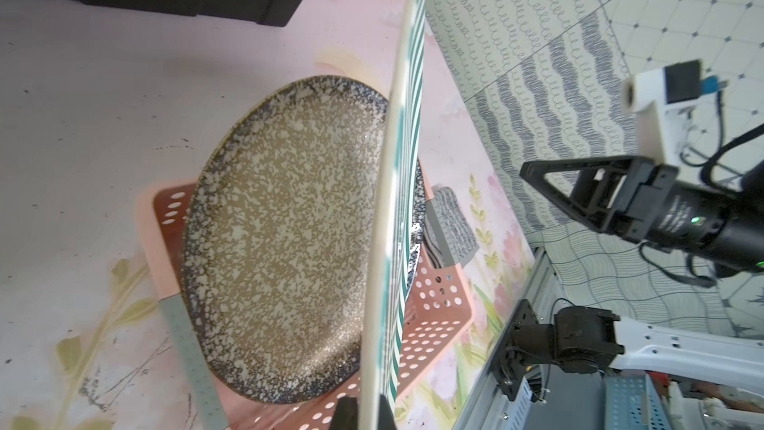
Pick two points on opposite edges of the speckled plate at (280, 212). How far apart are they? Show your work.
Real span ≈ 22.9 cm
Edges: (260, 401), (295, 82)
Span in pixels = sqrt((295 - 260)^2 + (401 - 82)^2) = 321 px
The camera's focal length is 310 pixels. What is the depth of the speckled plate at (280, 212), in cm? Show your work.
Distance from the camera = focal length * real span / span in pixels = 310 * 22.9 / 321 = 22.1 cm
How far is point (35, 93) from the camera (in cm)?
22.6
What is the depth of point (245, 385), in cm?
23.1
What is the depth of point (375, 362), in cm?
6.6
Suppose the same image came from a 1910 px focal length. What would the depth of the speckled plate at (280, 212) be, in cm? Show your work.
Distance from the camera = focal length * real span / span in pixels = 1910 * 22.9 / 321 = 136.3 cm
